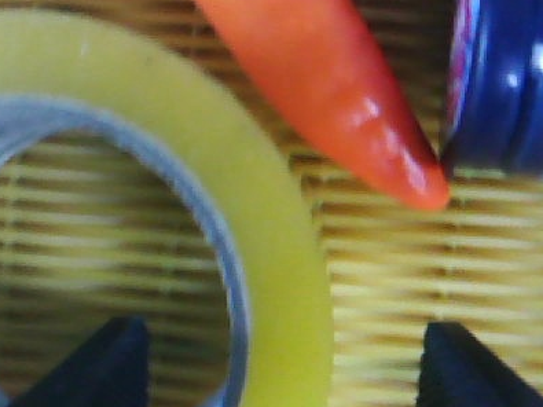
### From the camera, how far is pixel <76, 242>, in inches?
6.6 inches.

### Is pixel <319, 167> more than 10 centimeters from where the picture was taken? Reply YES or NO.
YES.

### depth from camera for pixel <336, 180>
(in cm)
16.2 centimeters.

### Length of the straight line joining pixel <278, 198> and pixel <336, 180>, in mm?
45 millimeters.

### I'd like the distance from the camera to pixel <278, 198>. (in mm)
120 millimeters.

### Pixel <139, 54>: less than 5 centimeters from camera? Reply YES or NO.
NO.

